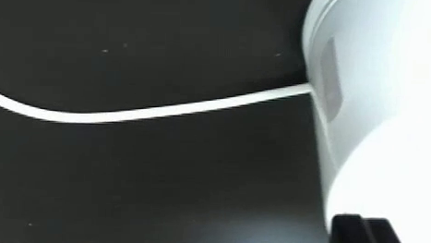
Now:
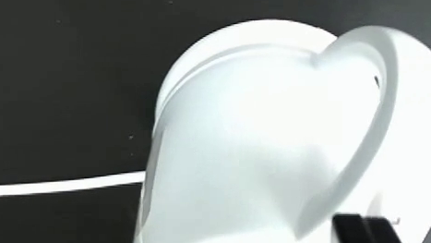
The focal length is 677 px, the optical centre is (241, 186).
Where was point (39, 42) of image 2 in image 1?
out of view
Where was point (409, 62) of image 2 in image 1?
out of view
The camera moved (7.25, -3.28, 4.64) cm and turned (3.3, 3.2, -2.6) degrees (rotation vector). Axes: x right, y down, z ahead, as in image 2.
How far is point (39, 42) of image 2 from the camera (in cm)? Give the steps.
Match in image 1: out of view, so can't triangulate
Estimated depth ≈ 39.1 cm
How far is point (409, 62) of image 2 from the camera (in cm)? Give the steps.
Match in image 1: out of view, so can't triangulate
Estimated depth ≈ 25.8 cm
